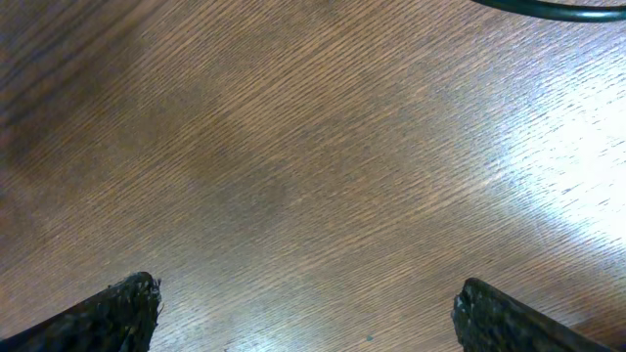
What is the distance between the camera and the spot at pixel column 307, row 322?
203 mm.
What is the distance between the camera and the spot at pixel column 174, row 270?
210 mm.
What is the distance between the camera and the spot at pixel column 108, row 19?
182 mm.
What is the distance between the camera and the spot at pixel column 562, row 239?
170 mm.
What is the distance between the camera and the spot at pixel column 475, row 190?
172 mm.
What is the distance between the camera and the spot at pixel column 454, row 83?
162 mm.
